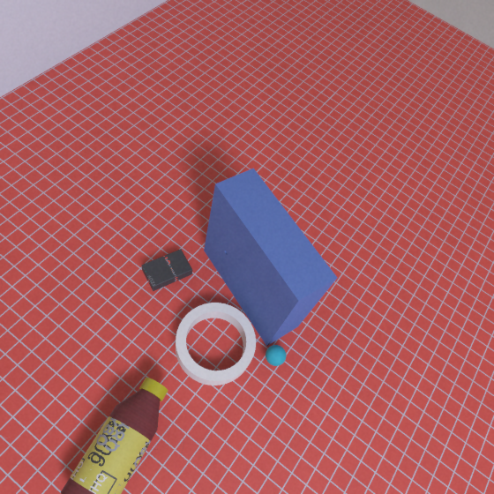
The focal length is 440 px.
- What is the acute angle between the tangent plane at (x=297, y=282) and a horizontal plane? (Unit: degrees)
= 0
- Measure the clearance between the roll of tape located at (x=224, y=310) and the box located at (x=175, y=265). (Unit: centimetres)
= 5.3
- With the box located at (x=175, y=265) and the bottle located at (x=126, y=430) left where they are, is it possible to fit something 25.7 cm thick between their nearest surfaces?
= no
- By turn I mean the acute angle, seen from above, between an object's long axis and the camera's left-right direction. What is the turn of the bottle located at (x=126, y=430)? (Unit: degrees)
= 63
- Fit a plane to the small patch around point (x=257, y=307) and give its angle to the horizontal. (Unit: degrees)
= 90
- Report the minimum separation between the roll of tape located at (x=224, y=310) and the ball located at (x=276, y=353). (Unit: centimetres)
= 1.6
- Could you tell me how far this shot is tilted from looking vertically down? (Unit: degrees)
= 31
